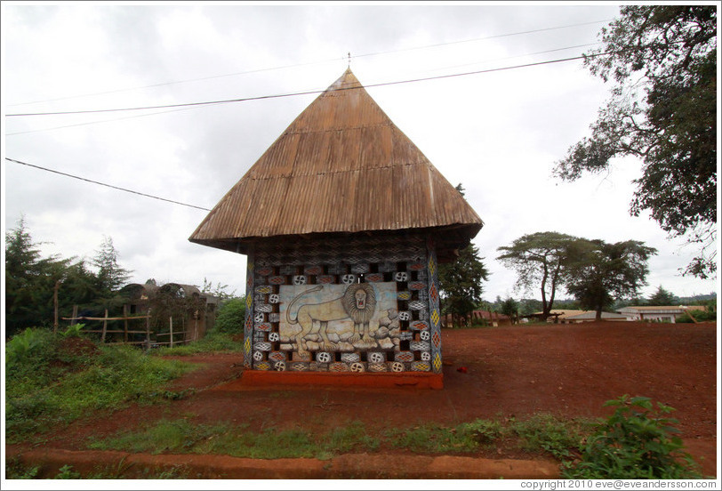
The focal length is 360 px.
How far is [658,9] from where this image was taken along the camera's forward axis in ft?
32.5

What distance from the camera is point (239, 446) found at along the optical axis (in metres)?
4.45

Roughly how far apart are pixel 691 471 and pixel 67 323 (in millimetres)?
19407

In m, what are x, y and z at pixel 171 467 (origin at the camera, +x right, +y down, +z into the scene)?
(-2.10, 2.45, 4.03)

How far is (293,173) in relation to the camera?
26.2 ft

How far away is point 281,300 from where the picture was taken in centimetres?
738

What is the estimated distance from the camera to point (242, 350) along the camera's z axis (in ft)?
49.5

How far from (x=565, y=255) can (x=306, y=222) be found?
87.3 feet

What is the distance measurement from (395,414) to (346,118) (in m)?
6.52

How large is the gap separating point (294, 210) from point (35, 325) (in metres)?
15.2

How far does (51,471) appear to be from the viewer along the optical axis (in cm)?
425

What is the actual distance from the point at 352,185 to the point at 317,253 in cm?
155

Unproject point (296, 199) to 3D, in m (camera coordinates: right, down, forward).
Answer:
(-1.30, -0.93, 7.38)

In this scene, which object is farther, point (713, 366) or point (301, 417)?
point (713, 366)

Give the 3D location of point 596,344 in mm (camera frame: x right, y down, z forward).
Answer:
(7413, 3125, 11500)

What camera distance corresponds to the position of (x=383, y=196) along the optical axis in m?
6.98

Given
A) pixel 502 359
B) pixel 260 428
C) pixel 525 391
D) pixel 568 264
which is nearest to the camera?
pixel 260 428

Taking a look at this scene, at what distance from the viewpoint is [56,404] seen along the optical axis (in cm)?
620

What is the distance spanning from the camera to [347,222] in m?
6.64

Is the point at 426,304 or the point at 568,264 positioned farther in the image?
the point at 568,264

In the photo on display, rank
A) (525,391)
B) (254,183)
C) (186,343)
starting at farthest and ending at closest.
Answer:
(186,343)
(254,183)
(525,391)

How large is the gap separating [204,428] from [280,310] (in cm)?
267

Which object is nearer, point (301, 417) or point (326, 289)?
point (301, 417)
